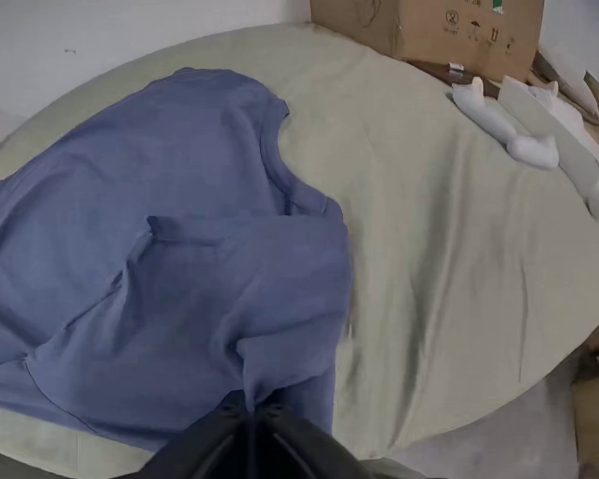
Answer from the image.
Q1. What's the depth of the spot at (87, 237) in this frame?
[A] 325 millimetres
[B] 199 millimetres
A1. [B]

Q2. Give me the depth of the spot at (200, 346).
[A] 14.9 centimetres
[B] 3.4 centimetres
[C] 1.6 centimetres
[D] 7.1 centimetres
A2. [A]

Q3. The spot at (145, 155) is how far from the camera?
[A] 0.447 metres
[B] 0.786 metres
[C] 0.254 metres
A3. [C]

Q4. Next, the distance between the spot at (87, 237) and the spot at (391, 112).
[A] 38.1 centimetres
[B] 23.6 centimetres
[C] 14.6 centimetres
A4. [A]

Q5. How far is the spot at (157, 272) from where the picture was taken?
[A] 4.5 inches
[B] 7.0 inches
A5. [B]

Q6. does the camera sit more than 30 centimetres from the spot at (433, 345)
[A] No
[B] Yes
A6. [A]

